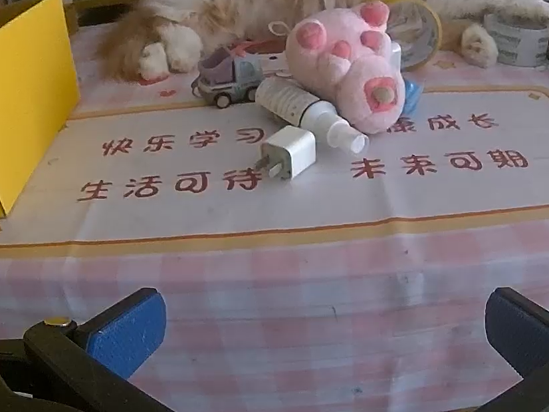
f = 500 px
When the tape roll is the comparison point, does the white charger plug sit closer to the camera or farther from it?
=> closer
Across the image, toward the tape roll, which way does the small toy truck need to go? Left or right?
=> right
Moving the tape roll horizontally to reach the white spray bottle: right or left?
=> left
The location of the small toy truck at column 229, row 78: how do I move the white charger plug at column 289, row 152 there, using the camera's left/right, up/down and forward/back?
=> left: 6.1 cm; up: 7.1 cm; forward: 10.7 cm
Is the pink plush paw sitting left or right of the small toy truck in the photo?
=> right
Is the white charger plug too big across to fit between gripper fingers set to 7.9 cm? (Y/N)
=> N
